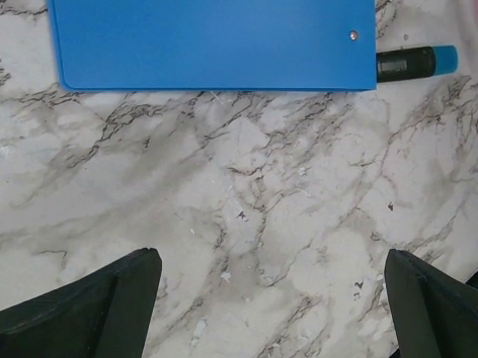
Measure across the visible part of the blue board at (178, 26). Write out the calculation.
Real size ≈ 22.4 cm
Endpoints: (52, 26), (374, 26)
Size in pixels = 374 - 52 = 322 px
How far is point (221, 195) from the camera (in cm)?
28.7
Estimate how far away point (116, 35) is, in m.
0.24
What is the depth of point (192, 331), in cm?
28.7
